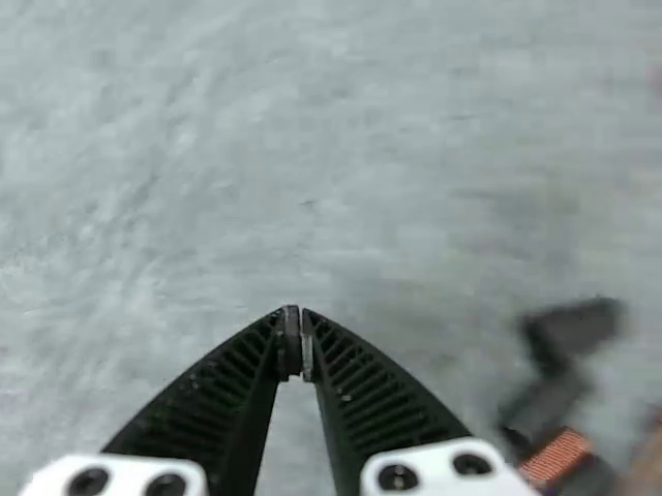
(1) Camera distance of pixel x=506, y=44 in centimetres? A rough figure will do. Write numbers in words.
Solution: nineteen centimetres
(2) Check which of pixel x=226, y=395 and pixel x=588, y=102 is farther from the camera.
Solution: pixel x=588, y=102
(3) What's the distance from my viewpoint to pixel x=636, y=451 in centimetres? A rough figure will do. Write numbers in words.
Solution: eighteen centimetres
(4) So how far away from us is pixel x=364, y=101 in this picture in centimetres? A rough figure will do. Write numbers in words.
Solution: eighteen centimetres
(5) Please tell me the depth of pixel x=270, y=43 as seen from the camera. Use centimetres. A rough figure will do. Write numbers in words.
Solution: eighteen centimetres
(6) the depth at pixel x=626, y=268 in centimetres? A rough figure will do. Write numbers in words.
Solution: nineteen centimetres
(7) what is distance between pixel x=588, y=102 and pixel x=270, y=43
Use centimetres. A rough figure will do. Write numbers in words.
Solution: thirteen centimetres
